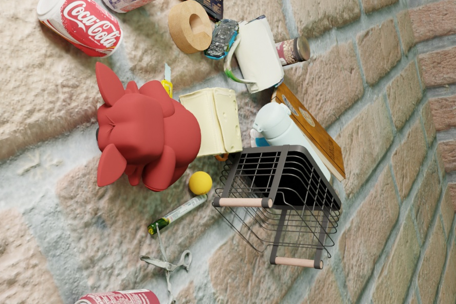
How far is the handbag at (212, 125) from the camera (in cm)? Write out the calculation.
Opposite edges: (206, 88), (216, 155)
Physical size ≈ 12.0 cm
Size in the image = √((216 − 206)² + (155 − 88)²) = 68 px
Focal length ≈ 470 px
Distance = focal length × physical size / size in the image = 470 × 12.0 / 68 = 82.9 cm
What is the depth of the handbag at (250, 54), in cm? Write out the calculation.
Opposite edges: (239, 23), (262, 91)
Physical size ≈ 14.9 cm
Size in the image = √((262 − 239)² + (91 − 23)²) = 72 px
Distance = focal length × physical size / size in the image = 470 × 14.9 / 72 = 97.3 cm
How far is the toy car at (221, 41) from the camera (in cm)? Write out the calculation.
Opposite edges: (230, 19), (213, 59)
Physical size ≈ 8.5 cm
Size in the image = √((230 − 213)² + (59 − 19)²) = 43 px
Distance = focal length × physical size / size in the image = 470 × 8.5 / 43 = 92.9 cm
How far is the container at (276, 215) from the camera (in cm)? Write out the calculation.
Opposite edges: (211, 205), (341, 205)
Physical size ≈ 24.0 cm
Size in the image = 341 − 211 = 130 px
Distance = focal length × physical size / size in the image = 470 × 24.0 / 130 = 86.8 cm
